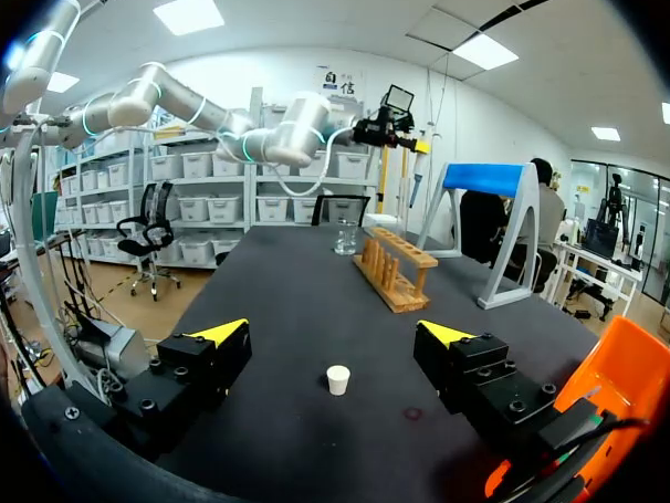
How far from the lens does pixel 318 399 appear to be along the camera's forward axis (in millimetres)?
189

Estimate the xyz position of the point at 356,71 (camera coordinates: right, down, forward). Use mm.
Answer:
(258, -2117, 2145)

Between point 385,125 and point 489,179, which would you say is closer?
point 489,179

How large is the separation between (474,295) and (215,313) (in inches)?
18.25

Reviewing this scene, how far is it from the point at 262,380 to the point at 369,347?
13.3 centimetres

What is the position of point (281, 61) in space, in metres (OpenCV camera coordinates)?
(-0.624, -2.195, 1.988)

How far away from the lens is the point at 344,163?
6.480ft

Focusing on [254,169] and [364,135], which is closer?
[364,135]

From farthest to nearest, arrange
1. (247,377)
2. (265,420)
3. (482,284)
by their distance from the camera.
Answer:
(482,284) → (247,377) → (265,420)

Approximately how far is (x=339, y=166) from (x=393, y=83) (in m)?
1.460

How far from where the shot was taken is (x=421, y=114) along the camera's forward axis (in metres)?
2.398

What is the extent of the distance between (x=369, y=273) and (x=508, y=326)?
0.950 ft

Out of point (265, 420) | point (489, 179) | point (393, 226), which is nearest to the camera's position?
point (265, 420)

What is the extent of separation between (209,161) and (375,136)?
6.198ft

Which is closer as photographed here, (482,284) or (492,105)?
(482,284)

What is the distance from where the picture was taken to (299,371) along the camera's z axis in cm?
22.4

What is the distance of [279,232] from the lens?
0.809 m

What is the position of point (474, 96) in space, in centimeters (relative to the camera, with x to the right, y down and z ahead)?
(205.6, -223.5, 238.9)

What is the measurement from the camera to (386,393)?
0.645 ft

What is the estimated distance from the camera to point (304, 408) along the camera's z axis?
177 millimetres

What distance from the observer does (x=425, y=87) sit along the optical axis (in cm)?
229.4

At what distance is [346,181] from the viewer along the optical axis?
2.031m

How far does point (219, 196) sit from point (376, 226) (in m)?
1.861
